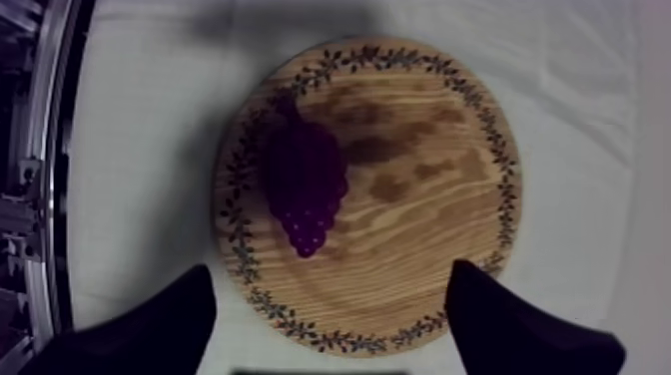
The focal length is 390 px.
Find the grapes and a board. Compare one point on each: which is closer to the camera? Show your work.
Grapes: at (302, 189), depth ≈ 28.6 cm
Board: at (429, 209), depth ≈ 36.2 cm
Comparison: 28.6 < 36.2
Closer to the camera: grapes
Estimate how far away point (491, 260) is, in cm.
38.0
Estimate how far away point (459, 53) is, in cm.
35.1
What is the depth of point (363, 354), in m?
0.353
